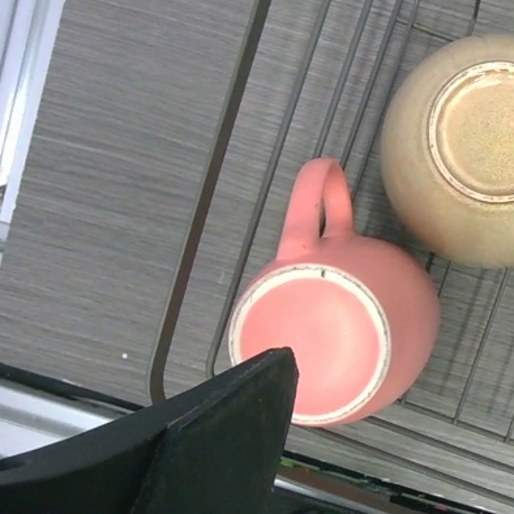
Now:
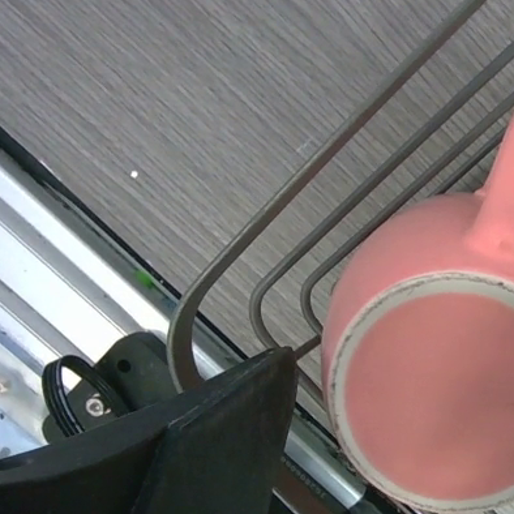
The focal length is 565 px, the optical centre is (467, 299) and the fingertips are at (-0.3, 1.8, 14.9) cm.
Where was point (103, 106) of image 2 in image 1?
[86, 322]
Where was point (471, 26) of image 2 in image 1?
[288, 145]
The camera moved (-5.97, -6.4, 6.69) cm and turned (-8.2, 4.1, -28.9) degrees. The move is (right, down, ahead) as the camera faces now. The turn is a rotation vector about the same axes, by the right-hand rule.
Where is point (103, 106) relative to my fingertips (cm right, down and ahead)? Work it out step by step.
Same point in image 1: (86, 322)
Lens distortion: small
Corrected for the turn = (86, 322) rotated by (8.2, -4.1, 28.9) degrees = (74, 30)
Shift in y = 30 - 106 = -76 px
Pixels from centre = 30 - 299 = -269 px
Depth = (focal length · move down - pixels from centre · move ahead) / shift = (565 · (-6.4) - (-269) · 6.69) / (-76) = (-3616 - (-1799.61)) / (-76) = -1816.39 / (-76) = 23.9 cm
Right of the camera ≈ -15.6 cm
Down from the camera ≈ -8.3 cm
Offset = (right, down, depth) - fingertips = (-15.6, -8.3, 23.9) - (-0.3, 1.8, 14.9) = (-15.3, -10.1, 9.0) cm
If I closed now, would that point be between the fingertips? no
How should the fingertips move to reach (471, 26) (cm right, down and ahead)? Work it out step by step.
Same point in image 1: (288, 145)
Lens distortion: small
Corrected for the turn = (288, 145) rotated by (8.2, -4.1, 28.9) degrees = (358, -32)
Shift in x = 358 - 471 = -113 px
Pixels from centre = 358 - 467 = -109 px
Depth = (focal length · move right - pixels from centre · move ahead) / shift = (565 · (-5.97) - (-109) · 6.69) / (-113) = (-3373.05 - (-729.21)) / (-113) = -2643.84 / (-113) = 23.4 cm
Right of the camera = (x - centre x) · depth / focal length = (471 - 467) · 23.4 / 565 = 0.2 cm
Down from the camera = (y - centre y) · depth / focal length = (26 - 299) · 23.4 / 565 = -11.3 cm
Offset = (right, down, depth) - fingertips = (0.2, -11.3, 23.4) - (-0.3, 1.8, 14.9) = (0.5, -13.1, 8.5) cm
If I closed now, would that point be between the fingertips? no
